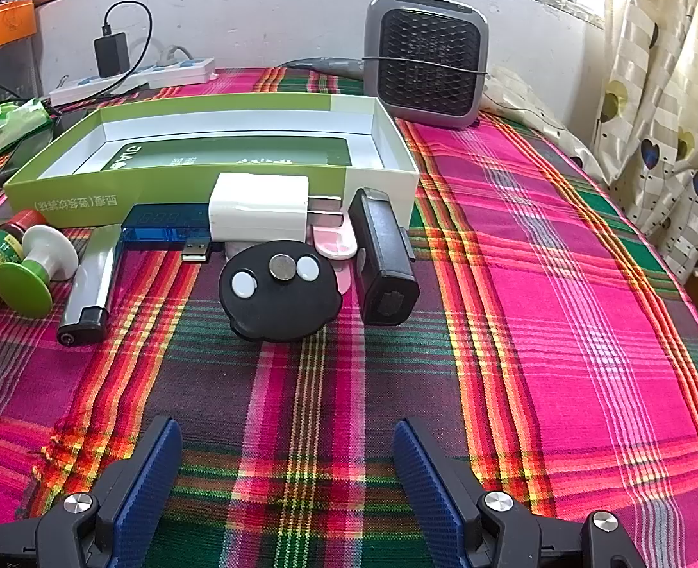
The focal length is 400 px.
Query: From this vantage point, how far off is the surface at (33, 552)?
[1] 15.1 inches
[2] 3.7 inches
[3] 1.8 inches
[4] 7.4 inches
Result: 3
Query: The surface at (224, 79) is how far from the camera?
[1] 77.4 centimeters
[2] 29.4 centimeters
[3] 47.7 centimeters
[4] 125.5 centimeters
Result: 3
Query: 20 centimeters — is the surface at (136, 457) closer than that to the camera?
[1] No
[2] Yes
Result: 2
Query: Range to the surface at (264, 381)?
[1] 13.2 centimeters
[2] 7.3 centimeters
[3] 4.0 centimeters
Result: 1
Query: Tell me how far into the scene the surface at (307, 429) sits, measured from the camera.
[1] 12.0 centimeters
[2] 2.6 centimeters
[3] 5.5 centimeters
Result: 1
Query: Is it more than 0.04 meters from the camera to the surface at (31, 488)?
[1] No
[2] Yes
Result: 2
